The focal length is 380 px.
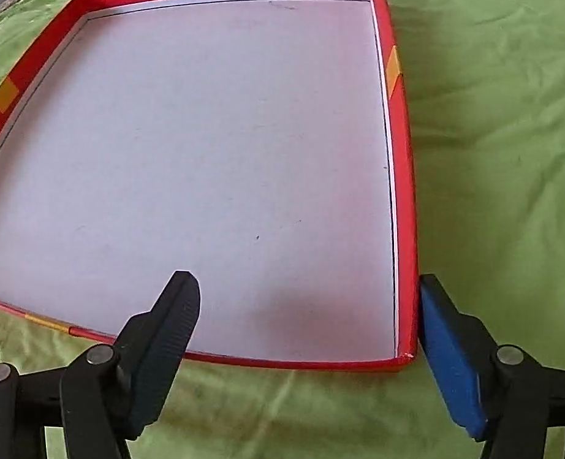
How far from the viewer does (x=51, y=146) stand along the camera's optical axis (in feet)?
0.65

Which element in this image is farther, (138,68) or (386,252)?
(138,68)

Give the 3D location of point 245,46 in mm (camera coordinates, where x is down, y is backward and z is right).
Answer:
(-115, -219, -25)

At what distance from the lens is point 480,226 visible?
150 mm

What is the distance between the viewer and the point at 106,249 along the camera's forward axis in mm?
161

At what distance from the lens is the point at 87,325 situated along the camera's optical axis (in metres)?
0.14

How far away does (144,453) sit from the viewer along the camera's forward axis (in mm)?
111

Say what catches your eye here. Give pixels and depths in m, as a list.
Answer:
- red tray (401, 139): 0.144 m

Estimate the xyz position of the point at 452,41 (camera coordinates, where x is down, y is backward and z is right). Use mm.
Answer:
(-124, -213, 115)

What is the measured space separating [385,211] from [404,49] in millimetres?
127

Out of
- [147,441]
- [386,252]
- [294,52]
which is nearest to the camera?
[147,441]

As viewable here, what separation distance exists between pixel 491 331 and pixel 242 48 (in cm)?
21.1

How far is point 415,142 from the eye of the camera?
0.582 ft

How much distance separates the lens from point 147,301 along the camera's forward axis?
148 millimetres

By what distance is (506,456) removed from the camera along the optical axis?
0.05m

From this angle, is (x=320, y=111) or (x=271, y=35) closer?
(x=320, y=111)

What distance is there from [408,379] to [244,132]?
0.14 m

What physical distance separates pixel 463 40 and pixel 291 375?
23.1 cm
